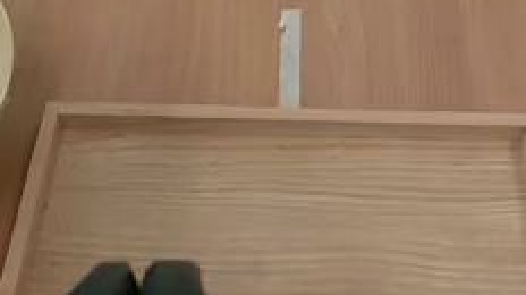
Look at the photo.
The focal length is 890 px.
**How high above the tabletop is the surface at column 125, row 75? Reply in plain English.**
Its height is 0.0 inches.

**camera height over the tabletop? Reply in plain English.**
The camera is at 15.6 inches.

